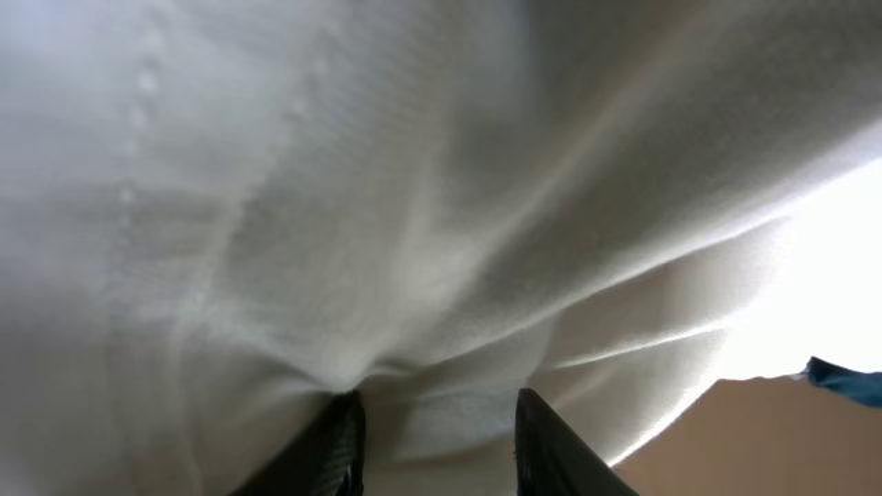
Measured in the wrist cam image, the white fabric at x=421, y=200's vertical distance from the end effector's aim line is 4.8 centimetres up.
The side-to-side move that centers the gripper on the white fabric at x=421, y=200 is 0.2 centimetres left.
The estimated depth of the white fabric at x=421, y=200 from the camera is 6.9 centimetres.
